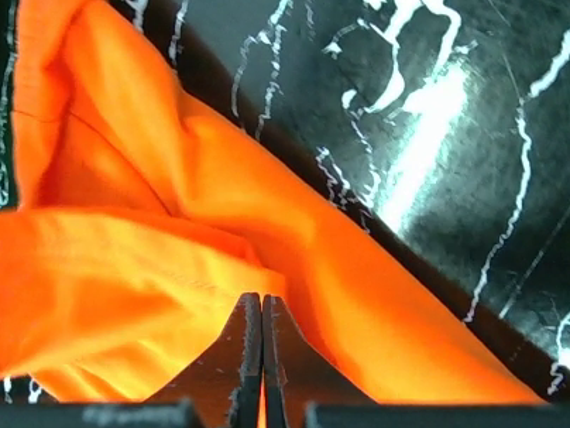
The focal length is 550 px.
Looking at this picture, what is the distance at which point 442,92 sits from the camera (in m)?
0.157

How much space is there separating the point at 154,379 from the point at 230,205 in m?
0.094

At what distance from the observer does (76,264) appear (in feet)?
0.704

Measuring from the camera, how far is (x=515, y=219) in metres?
0.151

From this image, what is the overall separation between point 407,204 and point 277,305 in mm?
58

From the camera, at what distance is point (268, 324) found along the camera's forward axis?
0.120 metres

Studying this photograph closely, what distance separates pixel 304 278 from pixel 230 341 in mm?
74

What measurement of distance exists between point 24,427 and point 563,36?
14.5cm

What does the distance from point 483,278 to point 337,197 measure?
5.2cm

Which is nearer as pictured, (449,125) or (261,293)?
(449,125)

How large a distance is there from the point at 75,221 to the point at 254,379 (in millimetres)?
142

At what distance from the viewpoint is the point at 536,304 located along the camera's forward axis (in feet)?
0.499

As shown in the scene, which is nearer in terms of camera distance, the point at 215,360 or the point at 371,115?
the point at 215,360

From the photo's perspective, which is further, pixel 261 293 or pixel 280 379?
pixel 261 293

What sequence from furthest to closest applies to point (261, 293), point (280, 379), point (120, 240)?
point (120, 240), point (261, 293), point (280, 379)

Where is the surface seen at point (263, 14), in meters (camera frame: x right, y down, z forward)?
(-0.008, -0.067, 0.188)

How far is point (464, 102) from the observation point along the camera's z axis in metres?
0.154

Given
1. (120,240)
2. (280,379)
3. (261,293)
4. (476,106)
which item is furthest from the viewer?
(120,240)

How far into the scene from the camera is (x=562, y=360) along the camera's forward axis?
0.151m

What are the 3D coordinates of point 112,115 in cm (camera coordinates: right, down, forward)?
(-6.7, -3.8, 21.4)

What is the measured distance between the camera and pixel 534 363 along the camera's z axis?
0.509 feet

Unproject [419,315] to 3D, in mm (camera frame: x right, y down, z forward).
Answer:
(39, 30, 161)

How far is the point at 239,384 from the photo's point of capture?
8.5cm
